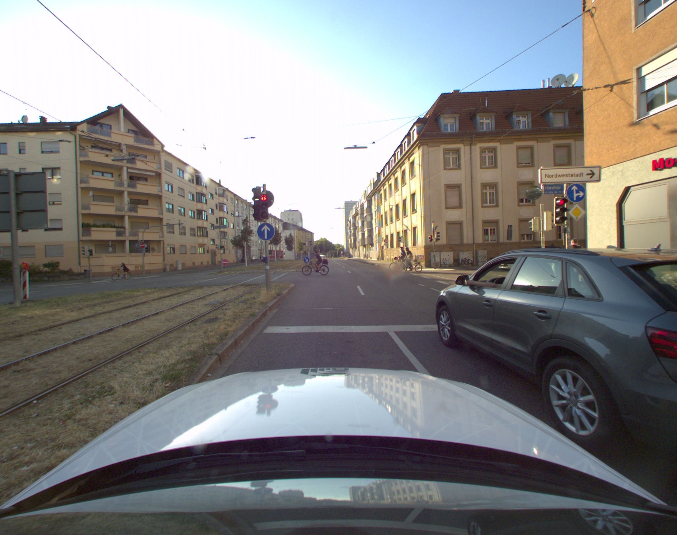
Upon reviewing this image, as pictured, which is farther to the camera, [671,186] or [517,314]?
[671,186]

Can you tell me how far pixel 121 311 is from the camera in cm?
808

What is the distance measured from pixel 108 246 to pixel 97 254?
135cm

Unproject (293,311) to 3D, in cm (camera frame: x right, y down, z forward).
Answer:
(-122, 114, 788)

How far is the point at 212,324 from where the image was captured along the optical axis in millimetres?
6172

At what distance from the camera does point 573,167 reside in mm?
9652

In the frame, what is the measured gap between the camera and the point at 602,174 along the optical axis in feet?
34.8

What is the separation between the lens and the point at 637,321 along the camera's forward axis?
2.06 meters

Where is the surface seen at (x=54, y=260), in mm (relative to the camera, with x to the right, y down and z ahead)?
(-30585, -738, 30113)

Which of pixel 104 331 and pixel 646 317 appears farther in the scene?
pixel 104 331

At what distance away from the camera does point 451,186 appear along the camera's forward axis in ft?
91.1

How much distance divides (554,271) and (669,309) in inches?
38.4

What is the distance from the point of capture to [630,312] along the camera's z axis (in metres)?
2.19

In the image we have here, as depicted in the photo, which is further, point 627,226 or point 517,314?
point 627,226

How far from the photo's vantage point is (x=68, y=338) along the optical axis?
5.41 metres

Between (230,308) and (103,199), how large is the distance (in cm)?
3504

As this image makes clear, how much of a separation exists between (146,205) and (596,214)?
41318mm

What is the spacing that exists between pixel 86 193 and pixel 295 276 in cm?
2865

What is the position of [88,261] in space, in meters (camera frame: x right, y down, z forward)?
(-26.90, -0.64, 30.33)

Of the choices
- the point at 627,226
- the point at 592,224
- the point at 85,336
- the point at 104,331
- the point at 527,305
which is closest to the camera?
the point at 527,305

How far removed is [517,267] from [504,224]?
91.5ft

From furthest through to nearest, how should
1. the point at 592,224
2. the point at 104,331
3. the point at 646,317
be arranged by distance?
the point at 592,224 > the point at 104,331 > the point at 646,317

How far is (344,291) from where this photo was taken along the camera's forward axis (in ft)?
39.7
